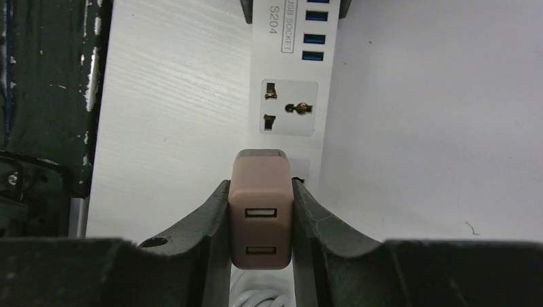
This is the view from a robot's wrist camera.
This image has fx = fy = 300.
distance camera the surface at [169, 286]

5.1 centimetres or so.

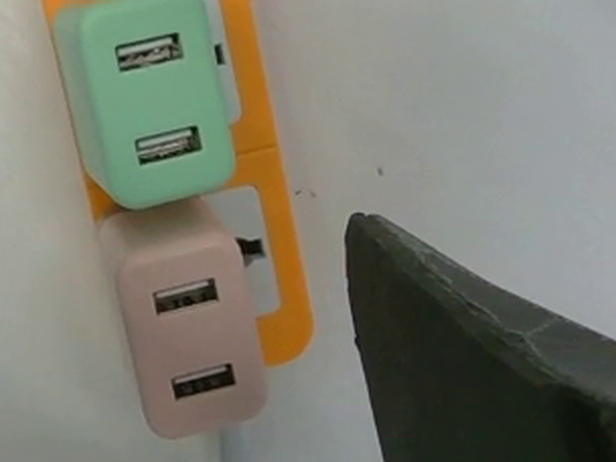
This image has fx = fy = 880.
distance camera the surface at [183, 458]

26.2 centimetres or so.

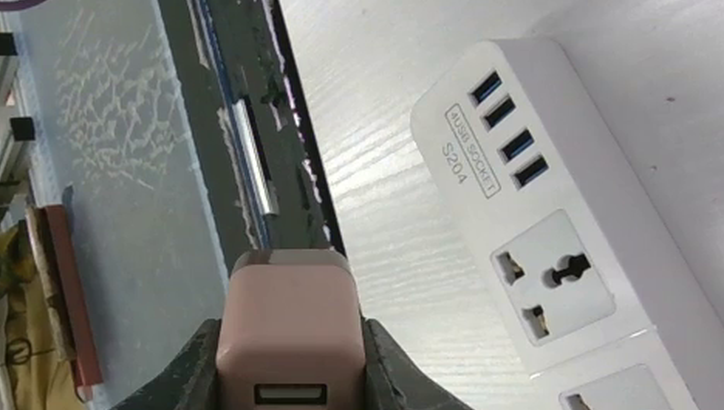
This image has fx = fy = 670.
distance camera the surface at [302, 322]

11.7 centimetres or so.

